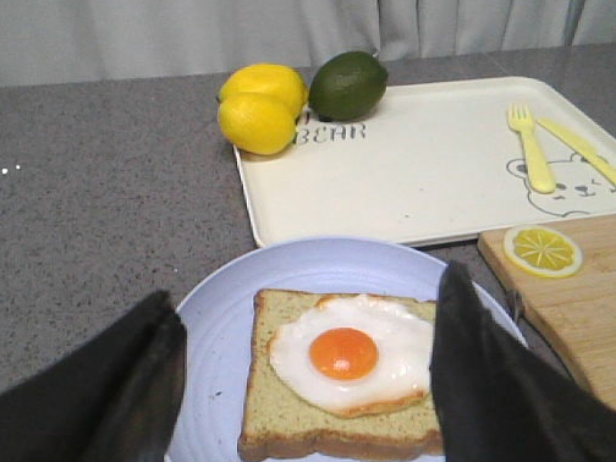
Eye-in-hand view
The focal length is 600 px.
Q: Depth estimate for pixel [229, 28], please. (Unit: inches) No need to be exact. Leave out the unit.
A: 28
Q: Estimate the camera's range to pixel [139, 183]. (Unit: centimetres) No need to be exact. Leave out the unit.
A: 55
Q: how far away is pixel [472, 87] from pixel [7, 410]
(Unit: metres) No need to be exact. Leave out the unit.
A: 0.69
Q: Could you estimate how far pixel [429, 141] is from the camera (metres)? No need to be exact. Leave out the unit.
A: 0.61
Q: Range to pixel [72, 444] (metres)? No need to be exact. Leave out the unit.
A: 0.07
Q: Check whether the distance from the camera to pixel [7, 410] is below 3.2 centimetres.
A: Nope.
